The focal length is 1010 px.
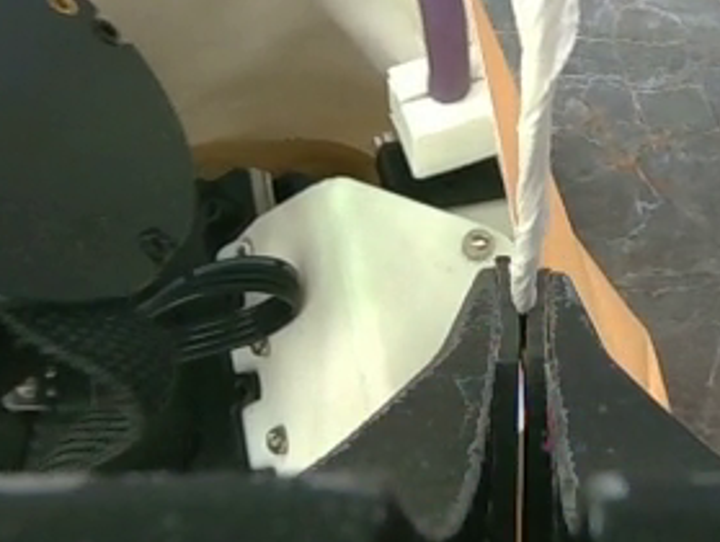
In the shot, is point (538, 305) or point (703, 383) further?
point (703, 383)

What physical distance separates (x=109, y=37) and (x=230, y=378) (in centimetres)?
8.9

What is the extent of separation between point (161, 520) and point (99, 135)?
0.113m

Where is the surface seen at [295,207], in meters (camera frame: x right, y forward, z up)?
(-0.012, 0.207, 0.013)

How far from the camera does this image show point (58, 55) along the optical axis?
0.469 ft

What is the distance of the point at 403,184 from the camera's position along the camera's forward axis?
195 mm

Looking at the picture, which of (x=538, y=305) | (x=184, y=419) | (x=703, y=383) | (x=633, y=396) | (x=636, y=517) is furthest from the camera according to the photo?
(x=703, y=383)

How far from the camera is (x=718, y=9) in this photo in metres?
0.399

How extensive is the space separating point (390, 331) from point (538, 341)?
2.90 inches

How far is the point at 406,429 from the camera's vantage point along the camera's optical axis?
91 millimetres

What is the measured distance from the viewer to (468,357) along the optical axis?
109mm

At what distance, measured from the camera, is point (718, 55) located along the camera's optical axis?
394mm

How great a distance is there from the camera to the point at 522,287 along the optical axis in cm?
13.0

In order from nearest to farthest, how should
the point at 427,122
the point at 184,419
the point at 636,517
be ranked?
the point at 636,517
the point at 427,122
the point at 184,419

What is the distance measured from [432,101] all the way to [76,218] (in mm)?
70

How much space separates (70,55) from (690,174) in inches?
11.75

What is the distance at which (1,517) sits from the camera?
37mm

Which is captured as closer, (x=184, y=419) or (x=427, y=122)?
(x=427, y=122)

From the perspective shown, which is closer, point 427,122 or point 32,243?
point 32,243

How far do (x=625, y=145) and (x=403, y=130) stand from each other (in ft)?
0.799

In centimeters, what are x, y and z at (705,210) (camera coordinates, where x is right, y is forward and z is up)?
(13.6, 38.3, 2.3)

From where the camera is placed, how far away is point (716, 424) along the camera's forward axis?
36.5 cm

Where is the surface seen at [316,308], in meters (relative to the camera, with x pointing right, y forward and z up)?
(-0.008, 0.202, -0.007)
